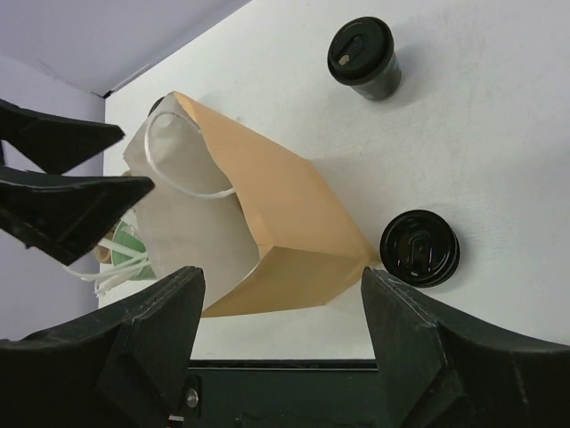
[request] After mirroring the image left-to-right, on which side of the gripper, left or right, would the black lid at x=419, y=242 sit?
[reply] Left
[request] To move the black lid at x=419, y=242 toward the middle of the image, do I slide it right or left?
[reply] Left
